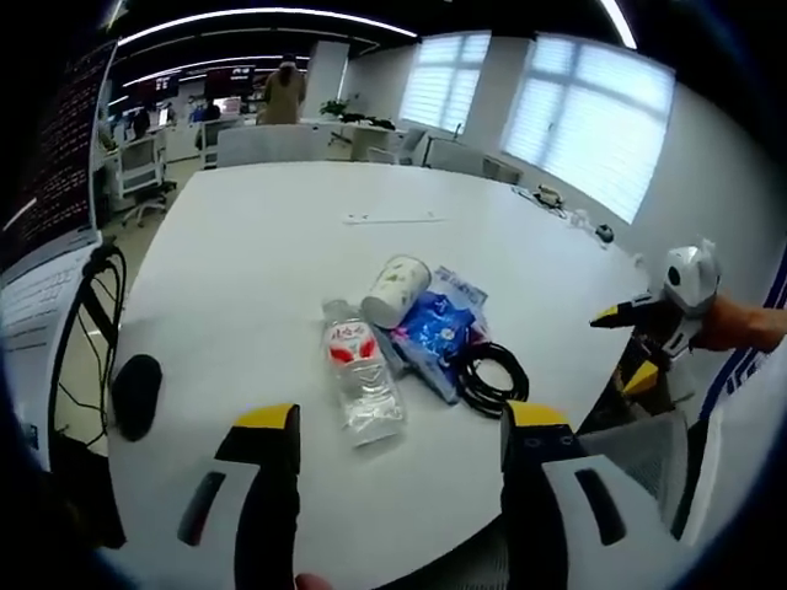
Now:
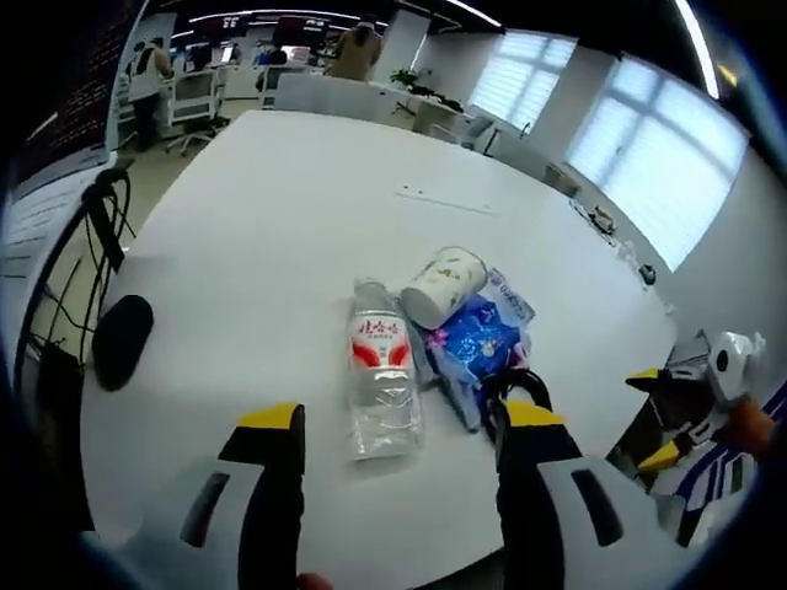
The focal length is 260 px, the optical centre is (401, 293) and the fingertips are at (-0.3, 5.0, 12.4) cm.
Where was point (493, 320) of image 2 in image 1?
[447, 308]
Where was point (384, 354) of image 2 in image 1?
[355, 351]
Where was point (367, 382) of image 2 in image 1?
[349, 379]
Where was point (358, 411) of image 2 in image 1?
[348, 406]
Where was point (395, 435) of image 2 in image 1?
[381, 417]
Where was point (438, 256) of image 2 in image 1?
[386, 266]
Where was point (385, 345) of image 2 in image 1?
[354, 344]
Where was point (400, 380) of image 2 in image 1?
[373, 368]
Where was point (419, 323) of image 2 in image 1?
[382, 325]
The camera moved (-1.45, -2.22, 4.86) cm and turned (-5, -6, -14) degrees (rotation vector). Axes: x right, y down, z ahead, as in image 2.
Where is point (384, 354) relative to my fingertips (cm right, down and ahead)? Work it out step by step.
In image 1: (355, 351)
Lens distortion: small
Without the rotation = (355, 351) rotated by (5, 6, 14) degrees = (373, 318)
Shift in y = 318 − 354 = -36 px
Pixels from centre = 318 − 293 = 25 px
Depth = (focal length × move down − pixels from centre × move ahead) / shift = (260 × (-2.22) − 25 × 4.86) / (-36) = (-577.2 − 121.5) / (-36) = -698.7 / (-36) = 19.4 cm
Right of the camera ≈ -1.3 cm
Down from the camera ≈ 4.7 cm
From the fingertips = (right, down, depth) − fingertips = (-1.3, 4.7, 19.4) − (-0.3, 5.0, 12.4) = (-1.0, -0.3, 7.0) cm
If I closed now, would that point be between the fingertips? no
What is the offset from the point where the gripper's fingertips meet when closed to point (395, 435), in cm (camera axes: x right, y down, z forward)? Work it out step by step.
In image 1: (381, 417)
Lens distortion: too large to triangulate
Depth ≈ 18.7 cm
Right of the camera ≈ -0.5 cm
Down from the camera ≈ 11.5 cm
From the fingertips = (right, down, depth) − fingertips = (-0.5, 11.5, 18.7) − (-0.3, 5.0, 12.4) = (-0.2, 6.5, 6.3) cm
If I closed now, would that point be between the fingertips? no
